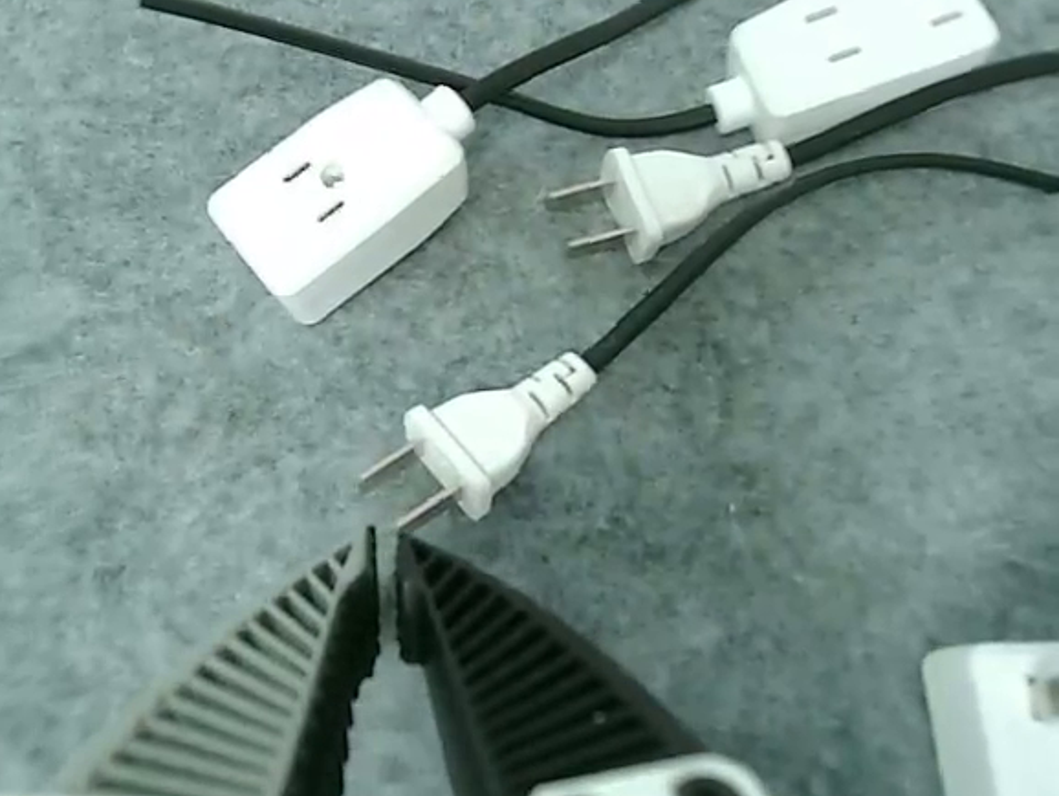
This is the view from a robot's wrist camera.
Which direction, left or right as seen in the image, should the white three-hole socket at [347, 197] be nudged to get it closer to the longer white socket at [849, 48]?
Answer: Right
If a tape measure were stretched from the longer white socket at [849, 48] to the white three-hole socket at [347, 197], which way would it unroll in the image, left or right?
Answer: Left
